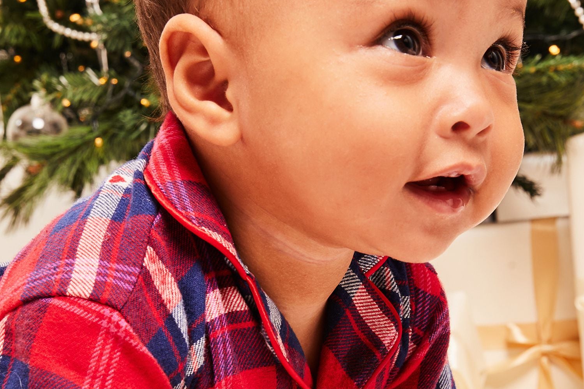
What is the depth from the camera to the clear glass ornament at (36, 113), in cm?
120.6
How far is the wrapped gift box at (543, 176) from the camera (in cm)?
132.9
